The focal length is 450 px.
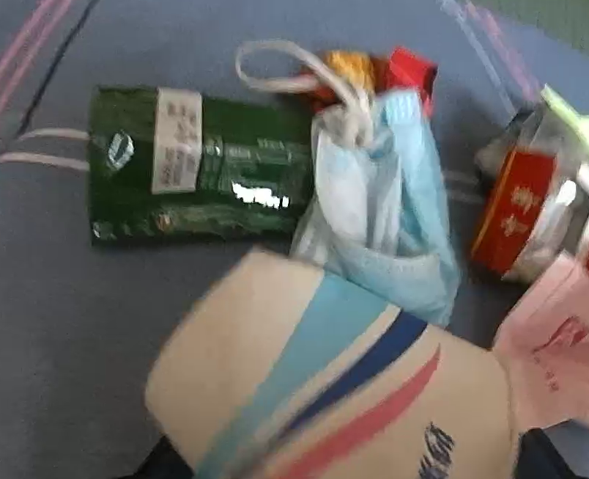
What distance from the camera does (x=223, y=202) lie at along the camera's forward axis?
0.152 meters

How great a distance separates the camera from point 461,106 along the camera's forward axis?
0.860 ft

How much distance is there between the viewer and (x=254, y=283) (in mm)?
107

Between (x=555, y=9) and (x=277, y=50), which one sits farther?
(x=555, y=9)

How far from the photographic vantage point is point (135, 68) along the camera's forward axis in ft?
0.699

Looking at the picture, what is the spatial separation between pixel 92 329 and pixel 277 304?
7.2 cm

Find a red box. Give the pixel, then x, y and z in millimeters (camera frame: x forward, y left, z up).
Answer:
(516, 208), at (169, -90, 15)

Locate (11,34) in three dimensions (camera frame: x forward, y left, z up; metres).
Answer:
(0.213, 0.173, 0.130)

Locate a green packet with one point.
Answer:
[195, 172]

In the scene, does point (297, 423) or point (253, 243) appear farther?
point (253, 243)

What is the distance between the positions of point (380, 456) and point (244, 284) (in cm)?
5.0

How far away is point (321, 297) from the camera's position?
107 millimetres

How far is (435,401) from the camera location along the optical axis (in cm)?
9.7

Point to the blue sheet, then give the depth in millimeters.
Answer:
[3,356], 123 millimeters

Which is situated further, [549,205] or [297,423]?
[549,205]

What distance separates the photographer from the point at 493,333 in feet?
0.561

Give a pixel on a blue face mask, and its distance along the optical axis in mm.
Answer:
[391, 208], 138 mm

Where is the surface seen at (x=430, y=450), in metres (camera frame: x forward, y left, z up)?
(0.089, -0.030, -0.046)

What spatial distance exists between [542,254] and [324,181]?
0.097 metres

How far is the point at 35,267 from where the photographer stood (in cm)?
14.3

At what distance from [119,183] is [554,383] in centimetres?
17.3

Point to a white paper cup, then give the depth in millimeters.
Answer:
[340,429], 86 millimeters
